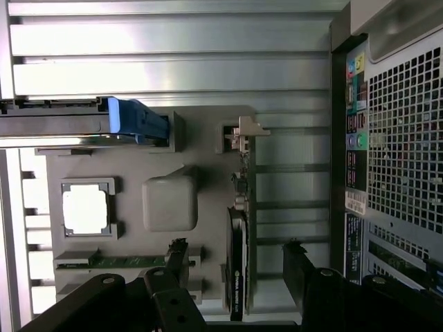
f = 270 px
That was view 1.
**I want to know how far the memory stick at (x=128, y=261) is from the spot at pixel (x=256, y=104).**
~20.9 cm

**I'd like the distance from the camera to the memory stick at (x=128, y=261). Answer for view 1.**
~27.6 cm

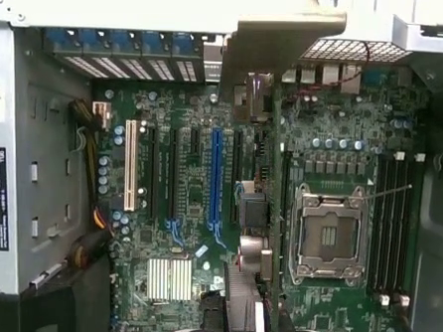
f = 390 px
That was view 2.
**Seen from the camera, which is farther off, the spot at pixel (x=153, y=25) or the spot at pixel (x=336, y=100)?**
the spot at pixel (x=336, y=100)

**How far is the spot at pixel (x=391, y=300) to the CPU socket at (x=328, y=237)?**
~8.8 cm

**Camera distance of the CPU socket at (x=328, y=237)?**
~38.5 cm

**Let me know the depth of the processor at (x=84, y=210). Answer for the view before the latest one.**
~26.9 cm

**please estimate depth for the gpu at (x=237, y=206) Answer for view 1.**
~22.1 cm

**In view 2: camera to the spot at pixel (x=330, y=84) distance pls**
~35.4 cm

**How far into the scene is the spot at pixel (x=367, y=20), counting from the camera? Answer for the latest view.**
~23.3 cm

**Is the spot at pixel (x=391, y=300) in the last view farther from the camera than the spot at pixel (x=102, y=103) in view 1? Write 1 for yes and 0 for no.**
1

